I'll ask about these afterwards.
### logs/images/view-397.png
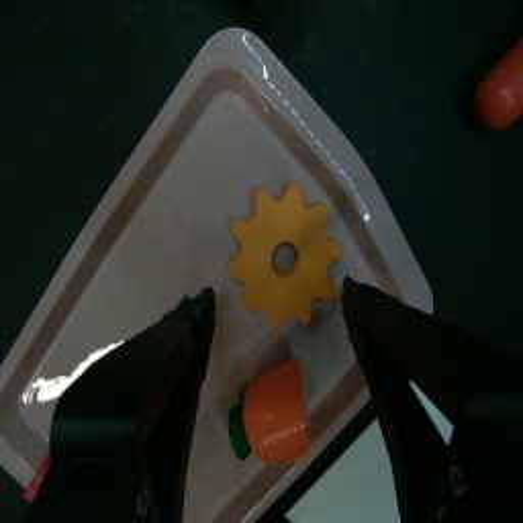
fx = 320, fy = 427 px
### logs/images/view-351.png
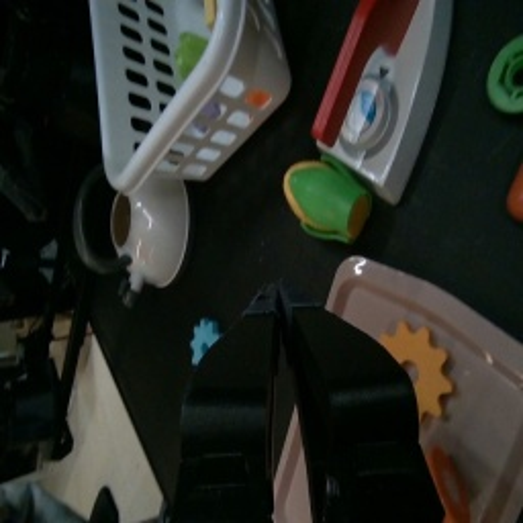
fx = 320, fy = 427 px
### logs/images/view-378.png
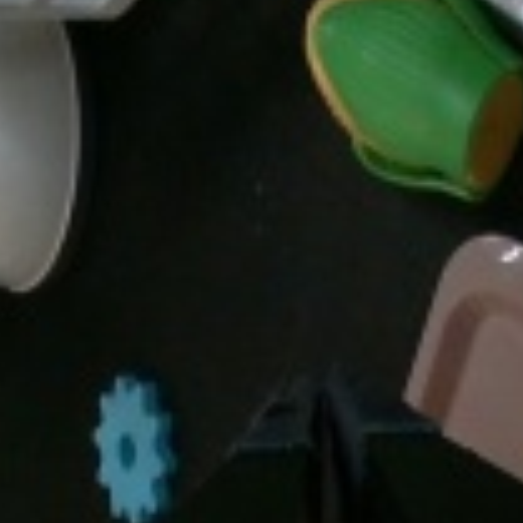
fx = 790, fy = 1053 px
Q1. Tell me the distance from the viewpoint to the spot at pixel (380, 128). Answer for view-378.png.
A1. About 236 millimeters

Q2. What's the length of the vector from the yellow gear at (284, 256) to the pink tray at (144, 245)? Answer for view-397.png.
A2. About 70 millimeters

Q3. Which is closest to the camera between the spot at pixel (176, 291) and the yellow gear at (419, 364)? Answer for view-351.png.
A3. The yellow gear at (419, 364)

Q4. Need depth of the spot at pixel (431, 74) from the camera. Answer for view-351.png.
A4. About 223 millimeters

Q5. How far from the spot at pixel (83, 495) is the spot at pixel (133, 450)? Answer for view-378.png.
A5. About 55 millimeters

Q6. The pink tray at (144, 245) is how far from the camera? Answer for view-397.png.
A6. About 159 millimeters

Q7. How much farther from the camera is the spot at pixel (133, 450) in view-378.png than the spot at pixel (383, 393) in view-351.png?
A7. 307 millimeters

